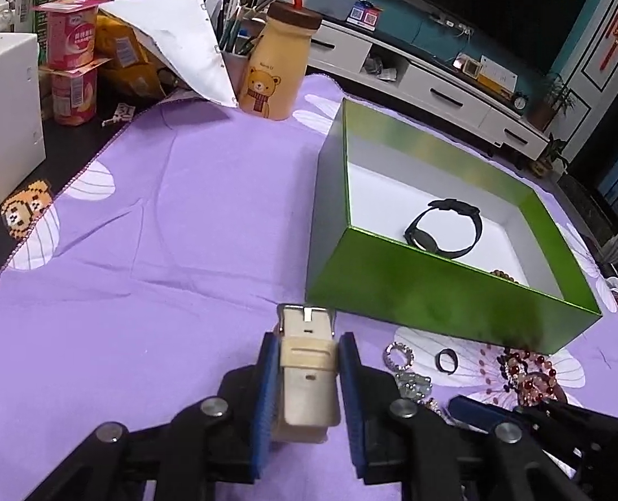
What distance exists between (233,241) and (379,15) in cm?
211.1

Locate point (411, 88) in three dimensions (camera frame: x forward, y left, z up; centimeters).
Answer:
(176.8, -58.3, 92.9)

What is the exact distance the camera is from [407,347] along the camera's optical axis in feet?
0.777

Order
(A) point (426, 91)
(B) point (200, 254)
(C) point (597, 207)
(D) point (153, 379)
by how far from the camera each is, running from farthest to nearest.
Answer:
(C) point (597, 207) → (A) point (426, 91) → (B) point (200, 254) → (D) point (153, 379)

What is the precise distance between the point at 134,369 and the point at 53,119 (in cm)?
29.1

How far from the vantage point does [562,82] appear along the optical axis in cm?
180.7

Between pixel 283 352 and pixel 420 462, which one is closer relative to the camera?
pixel 420 462

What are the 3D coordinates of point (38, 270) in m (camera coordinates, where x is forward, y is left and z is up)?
(0.174, 0.175, -0.013)

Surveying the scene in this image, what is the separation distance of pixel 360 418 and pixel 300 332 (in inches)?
2.15

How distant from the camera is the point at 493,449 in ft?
0.199

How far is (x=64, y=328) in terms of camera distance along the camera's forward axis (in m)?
0.161

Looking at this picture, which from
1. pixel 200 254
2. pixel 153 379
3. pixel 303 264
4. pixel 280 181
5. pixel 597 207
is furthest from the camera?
pixel 597 207

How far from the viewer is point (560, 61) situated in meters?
1.730

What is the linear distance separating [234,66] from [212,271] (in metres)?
0.269

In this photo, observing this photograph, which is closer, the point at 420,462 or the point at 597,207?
the point at 420,462

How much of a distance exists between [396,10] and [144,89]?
2004 mm

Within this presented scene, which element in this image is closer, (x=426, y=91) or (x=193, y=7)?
(x=193, y=7)

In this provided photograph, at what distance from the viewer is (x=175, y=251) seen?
0.226 meters

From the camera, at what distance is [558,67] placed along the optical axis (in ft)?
5.796

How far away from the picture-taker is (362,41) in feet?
5.193

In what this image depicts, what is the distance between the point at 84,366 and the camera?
0.153 metres

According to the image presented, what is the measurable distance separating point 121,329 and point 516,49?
2.543 meters

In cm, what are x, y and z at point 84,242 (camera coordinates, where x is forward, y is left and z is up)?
(20.2, 15.4, 0.6)
